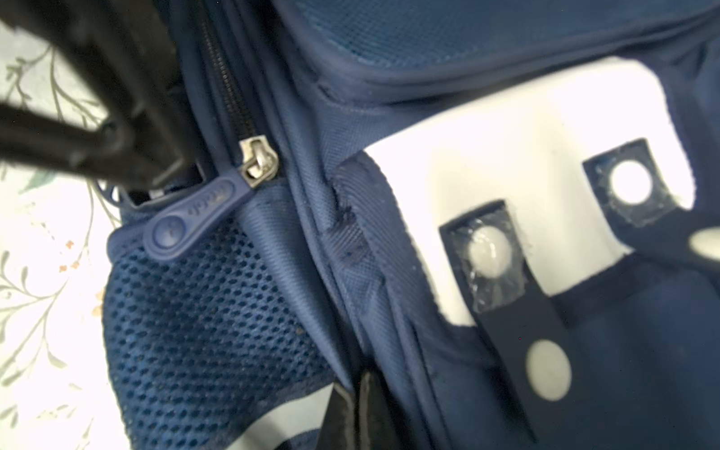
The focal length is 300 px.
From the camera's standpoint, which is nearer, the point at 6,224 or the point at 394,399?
the point at 394,399

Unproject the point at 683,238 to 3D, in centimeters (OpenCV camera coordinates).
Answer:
(9.3, 0.4, 8.7)

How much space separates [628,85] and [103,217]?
223 millimetres

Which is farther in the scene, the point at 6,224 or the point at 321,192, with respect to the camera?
the point at 6,224

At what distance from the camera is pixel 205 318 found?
0.298 feet

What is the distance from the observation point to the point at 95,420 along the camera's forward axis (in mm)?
133

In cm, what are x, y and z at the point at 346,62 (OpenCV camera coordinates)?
(-0.4, -4.1, 8.0)

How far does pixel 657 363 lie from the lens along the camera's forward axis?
0.090 metres

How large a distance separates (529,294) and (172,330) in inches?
3.98

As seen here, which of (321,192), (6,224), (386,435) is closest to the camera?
(386,435)

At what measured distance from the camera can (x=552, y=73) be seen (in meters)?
0.098

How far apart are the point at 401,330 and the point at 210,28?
0.104 metres

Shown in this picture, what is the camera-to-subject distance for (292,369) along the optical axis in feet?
0.303

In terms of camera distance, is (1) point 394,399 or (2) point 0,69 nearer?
(1) point 394,399

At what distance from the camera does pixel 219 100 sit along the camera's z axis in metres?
0.092

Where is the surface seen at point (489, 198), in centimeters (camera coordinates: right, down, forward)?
(3.8, -0.8, 8.9)

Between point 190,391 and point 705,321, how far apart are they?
5.94 inches

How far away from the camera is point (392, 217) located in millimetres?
83

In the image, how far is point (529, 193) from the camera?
9.2 cm

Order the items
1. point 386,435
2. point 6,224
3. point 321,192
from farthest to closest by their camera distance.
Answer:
point 6,224, point 321,192, point 386,435

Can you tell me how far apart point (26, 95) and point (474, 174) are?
0.218 meters

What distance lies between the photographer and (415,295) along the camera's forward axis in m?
0.081

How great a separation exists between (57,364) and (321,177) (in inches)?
5.80
